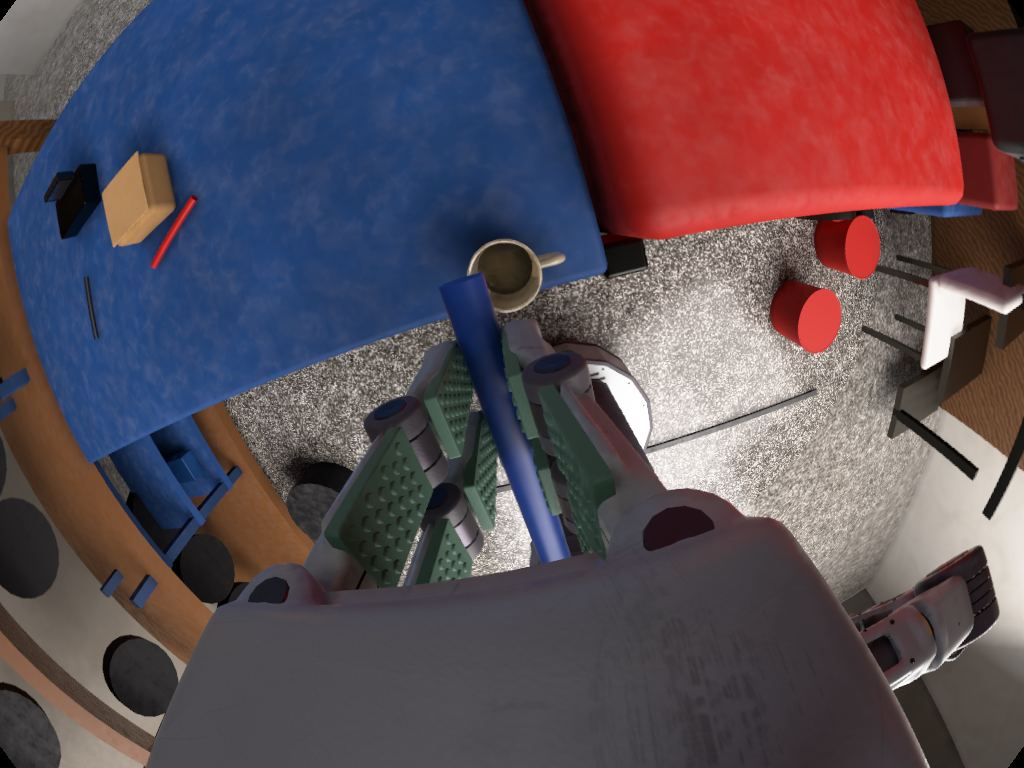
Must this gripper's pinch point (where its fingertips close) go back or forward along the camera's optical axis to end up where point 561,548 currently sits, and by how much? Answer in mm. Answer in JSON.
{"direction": "forward", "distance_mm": 41}

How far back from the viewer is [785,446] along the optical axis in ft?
5.613

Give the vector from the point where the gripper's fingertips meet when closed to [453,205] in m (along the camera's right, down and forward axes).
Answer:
(-0.078, -0.262, 0.360)

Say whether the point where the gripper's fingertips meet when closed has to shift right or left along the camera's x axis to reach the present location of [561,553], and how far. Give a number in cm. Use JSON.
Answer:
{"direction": "right", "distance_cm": 2.8}

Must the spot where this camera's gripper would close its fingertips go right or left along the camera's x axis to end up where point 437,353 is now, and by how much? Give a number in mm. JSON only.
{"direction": "left", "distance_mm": 20}

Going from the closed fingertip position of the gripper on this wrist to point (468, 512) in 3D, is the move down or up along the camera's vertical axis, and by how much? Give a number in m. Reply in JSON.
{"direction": "down", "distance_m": 0.027}

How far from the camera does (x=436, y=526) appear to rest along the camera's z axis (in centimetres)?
9.3

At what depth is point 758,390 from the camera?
5.131ft

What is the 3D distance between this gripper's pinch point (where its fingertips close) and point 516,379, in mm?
38

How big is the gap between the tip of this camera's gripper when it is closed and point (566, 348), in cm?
121.6

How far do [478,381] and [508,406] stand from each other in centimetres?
1.4

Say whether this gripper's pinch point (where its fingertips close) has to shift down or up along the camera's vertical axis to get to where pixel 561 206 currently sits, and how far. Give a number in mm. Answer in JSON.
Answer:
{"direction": "up", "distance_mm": 261}

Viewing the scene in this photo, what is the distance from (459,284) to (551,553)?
0.129 metres

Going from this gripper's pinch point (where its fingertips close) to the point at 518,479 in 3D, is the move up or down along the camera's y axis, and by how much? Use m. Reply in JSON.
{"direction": "down", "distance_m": 0.028}

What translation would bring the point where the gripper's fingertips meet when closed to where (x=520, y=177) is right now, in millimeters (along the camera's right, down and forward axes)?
(16, -298, 345)

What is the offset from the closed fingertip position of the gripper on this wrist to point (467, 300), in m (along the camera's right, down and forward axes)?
(-0.010, -0.037, -0.010)

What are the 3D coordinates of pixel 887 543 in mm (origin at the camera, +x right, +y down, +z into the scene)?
(4053, 1722, 2359)

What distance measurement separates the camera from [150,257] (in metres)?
0.479

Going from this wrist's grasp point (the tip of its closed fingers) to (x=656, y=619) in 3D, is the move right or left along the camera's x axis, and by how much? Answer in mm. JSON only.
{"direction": "right", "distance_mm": 17}
